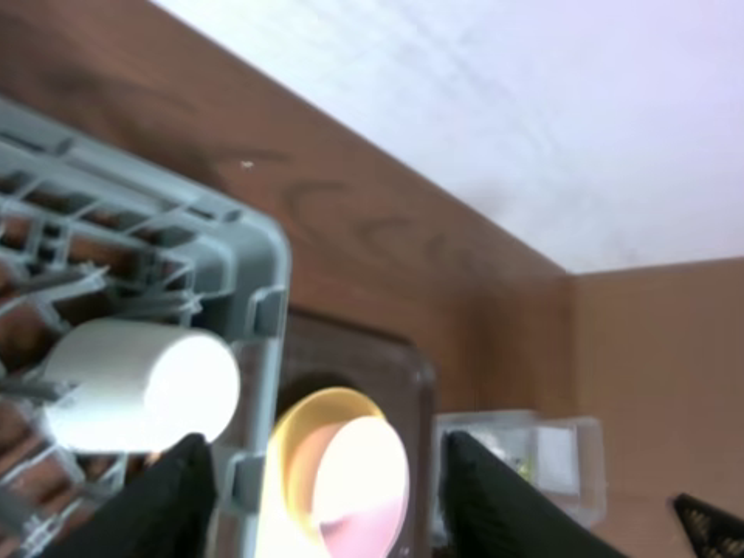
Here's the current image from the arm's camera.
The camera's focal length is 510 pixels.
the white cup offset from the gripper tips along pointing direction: 11.4 centimeters
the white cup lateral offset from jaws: 7.6 centimeters to the left
